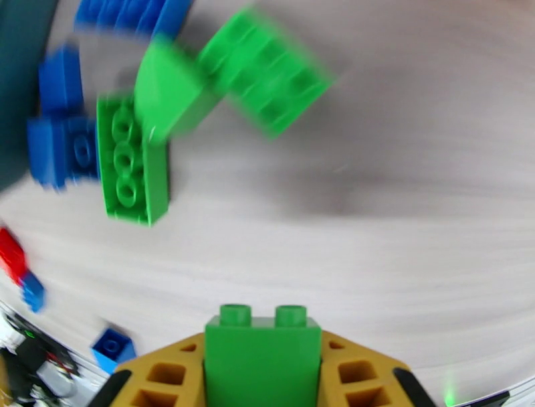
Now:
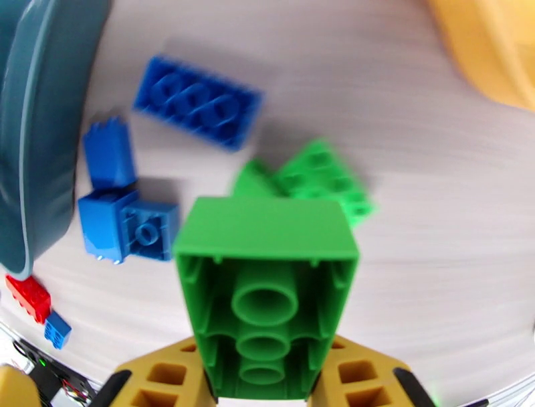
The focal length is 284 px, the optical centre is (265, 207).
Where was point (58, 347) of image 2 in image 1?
[35, 312]
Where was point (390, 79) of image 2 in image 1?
out of view
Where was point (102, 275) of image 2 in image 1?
[60, 218]
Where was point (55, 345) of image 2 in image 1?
[33, 309]
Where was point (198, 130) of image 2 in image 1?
[122, 28]
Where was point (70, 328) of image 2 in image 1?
[43, 288]
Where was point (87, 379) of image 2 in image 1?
[67, 350]
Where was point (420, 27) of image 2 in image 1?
out of view
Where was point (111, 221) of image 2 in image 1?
[47, 140]
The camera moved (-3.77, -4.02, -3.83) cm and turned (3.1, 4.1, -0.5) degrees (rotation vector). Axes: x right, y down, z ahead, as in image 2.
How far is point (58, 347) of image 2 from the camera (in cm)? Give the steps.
Same point in image 1: (35, 312)
Lens distortion: too large to triangulate
Depth by eye ≈ 23.5 cm
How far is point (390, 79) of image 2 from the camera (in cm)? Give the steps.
Same point in image 1: out of view, so can't triangulate
Depth by eye ≈ 12.9 cm
